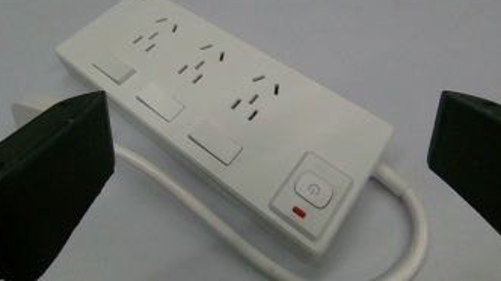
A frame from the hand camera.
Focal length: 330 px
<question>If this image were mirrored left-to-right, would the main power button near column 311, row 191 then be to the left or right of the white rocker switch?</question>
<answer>Left</answer>
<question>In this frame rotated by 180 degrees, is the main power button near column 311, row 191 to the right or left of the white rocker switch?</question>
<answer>Left</answer>
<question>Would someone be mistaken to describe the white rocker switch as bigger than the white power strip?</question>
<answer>Yes</answer>
